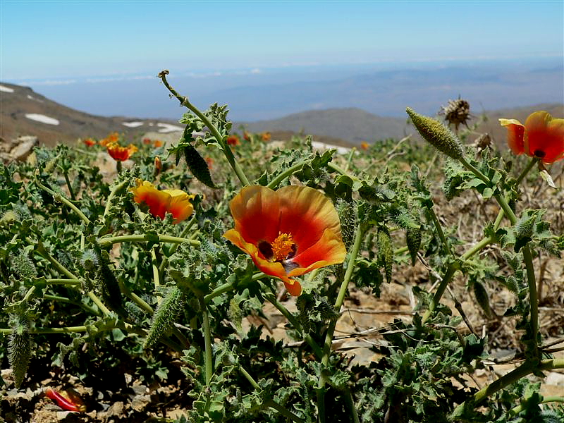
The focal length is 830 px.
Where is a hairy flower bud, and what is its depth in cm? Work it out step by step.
Location: (437, 135)
Edge pixels: (406, 108), (462, 156)
Span in pixels = sqrt((462 - 406)^2 + (156 - 108)^2) = 74 px
Physical span ≈ 3.5 cm
Depth = focal length * physical span / span in pixels = 830 * 3.5 / 74 = 39.3 cm
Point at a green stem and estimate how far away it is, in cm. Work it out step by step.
Location: (209, 127)
Edge pixels: (161, 72), (249, 183)
Span in pixels = sqrt((249 - 161)^2 + (183 - 72)^2) = 142 px
Physical span ≈ 7.0 cm
Depth = focal length * physical span / span in pixels = 830 * 7.0 / 142 = 40.9 cm
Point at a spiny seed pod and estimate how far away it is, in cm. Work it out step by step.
Location: (20, 350)
Edge pixels: (17, 388), (20, 319)
Span in pixels = sqrt((20 - 17)^2 + (388 - 319)^2) = 69 px
Physical span ≈ 3.4 cm
Depth = focal length * physical span / span in pixels = 830 * 3.4 / 69 = 40.9 cm
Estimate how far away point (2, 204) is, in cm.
49.9
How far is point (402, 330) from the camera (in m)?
0.43
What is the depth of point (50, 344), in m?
0.54
